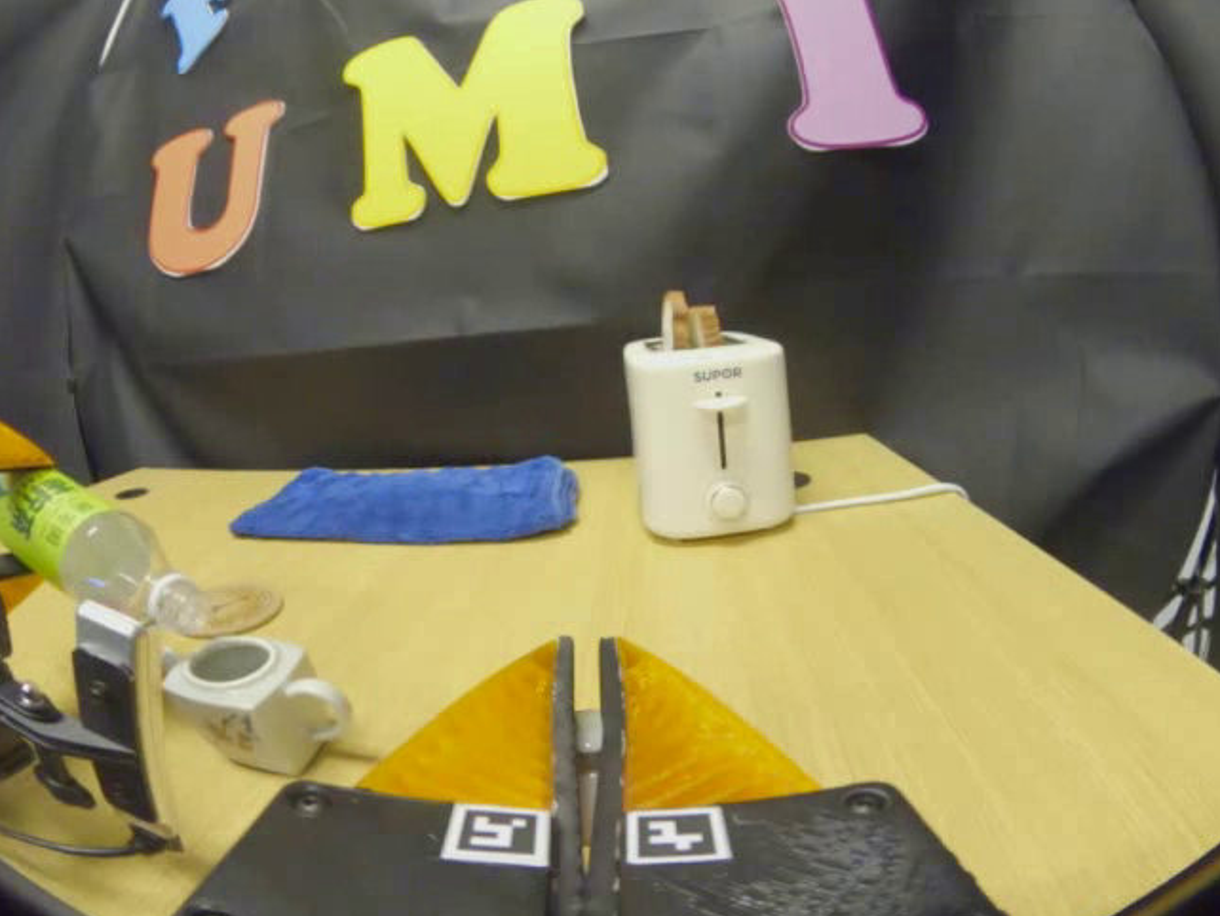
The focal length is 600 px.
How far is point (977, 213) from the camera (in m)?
0.538
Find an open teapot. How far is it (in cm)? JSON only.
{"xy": [253, 694], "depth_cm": 18.2}
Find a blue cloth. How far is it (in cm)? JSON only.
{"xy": [413, 502], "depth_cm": 56.9}
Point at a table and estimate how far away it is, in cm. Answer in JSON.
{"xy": [992, 706], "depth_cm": 19.5}
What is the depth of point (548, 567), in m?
0.440
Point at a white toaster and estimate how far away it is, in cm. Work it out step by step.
Location: (707, 432)
Edge pixels: (632, 442), (790, 429)
Size in pixels = √((790 − 632)² + (442 − 429)²) = 159 px
Physical size ≈ 12.2 cm
Distance = focal length × physical size ÷ size in pixels = 600 × 12.2 ÷ 159 = 46.0 cm
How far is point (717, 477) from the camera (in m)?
0.446
